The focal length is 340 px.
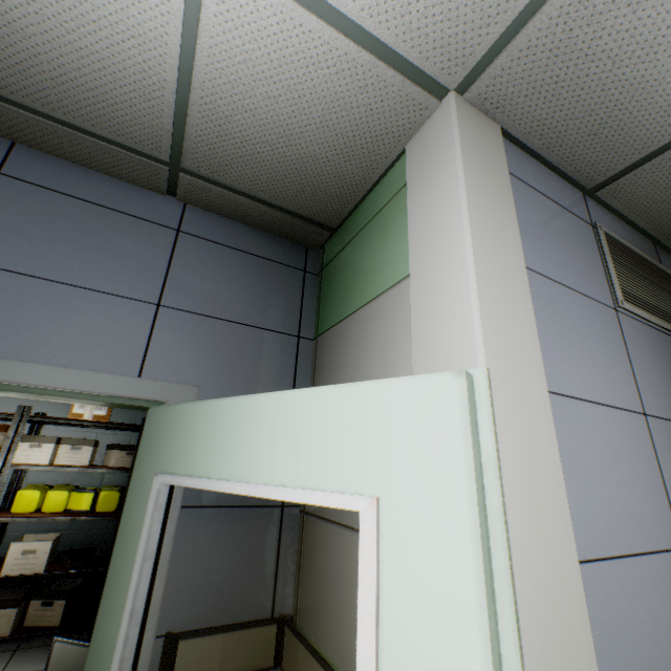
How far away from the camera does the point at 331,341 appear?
1948 millimetres

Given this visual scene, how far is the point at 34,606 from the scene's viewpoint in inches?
133

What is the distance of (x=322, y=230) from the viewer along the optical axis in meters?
2.22

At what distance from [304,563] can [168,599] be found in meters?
0.61

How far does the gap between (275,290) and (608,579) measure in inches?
77.2

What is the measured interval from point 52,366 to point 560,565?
199 cm

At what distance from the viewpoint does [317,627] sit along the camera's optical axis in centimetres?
145

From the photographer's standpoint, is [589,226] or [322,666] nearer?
[322,666]

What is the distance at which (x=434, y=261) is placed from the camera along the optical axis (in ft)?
4.07

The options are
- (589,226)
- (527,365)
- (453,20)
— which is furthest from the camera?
(589,226)

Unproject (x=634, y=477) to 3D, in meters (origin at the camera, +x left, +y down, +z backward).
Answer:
(-1.10, 0.52, -1.23)

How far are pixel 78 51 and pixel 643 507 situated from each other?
8.90 feet

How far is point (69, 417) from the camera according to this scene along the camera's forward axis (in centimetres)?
381

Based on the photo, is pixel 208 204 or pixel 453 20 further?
pixel 208 204

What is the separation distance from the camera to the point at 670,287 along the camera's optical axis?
6.73 feet

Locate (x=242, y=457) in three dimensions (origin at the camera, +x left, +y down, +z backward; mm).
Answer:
(298, 392, -1076)

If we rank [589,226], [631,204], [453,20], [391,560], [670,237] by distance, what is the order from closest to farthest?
[391,560] → [453,20] → [589,226] → [631,204] → [670,237]

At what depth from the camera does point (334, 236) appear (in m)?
2.26

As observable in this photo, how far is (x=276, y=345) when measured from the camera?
6.77 feet

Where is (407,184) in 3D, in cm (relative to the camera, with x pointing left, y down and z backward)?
(-33, -69, -153)

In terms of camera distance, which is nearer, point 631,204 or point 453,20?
point 453,20

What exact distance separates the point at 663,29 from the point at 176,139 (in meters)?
1.98

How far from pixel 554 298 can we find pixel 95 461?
5379 millimetres
